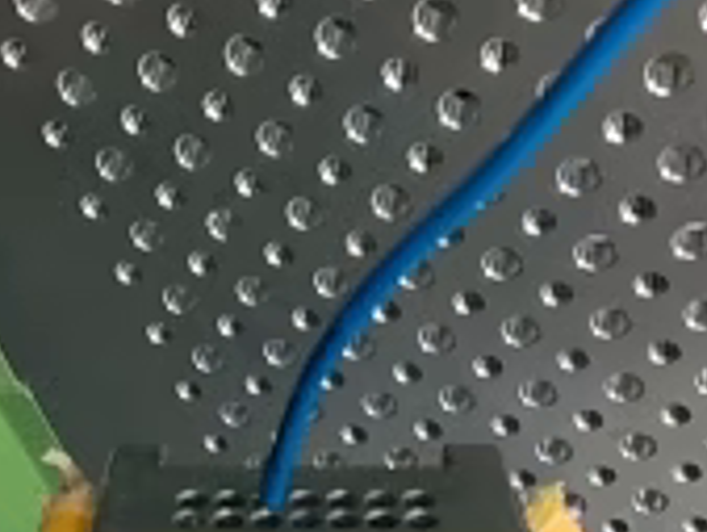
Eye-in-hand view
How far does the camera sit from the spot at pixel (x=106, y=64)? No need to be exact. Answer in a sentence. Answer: Looking through the camera, the spot at pixel (x=106, y=64) is about 27 cm away.
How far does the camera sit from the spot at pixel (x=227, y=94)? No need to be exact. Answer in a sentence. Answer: Looking through the camera, the spot at pixel (x=227, y=94) is about 27 cm away.
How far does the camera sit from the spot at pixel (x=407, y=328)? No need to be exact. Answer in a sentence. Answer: Looking through the camera, the spot at pixel (x=407, y=328) is about 30 cm away.
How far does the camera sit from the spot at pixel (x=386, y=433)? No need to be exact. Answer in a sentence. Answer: Looking through the camera, the spot at pixel (x=386, y=433) is about 33 cm away.
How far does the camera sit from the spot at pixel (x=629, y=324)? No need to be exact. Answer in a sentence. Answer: Looking through the camera, the spot at pixel (x=629, y=324) is about 29 cm away.
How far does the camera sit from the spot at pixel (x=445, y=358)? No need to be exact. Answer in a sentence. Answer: Looking through the camera, the spot at pixel (x=445, y=358) is about 30 cm away.
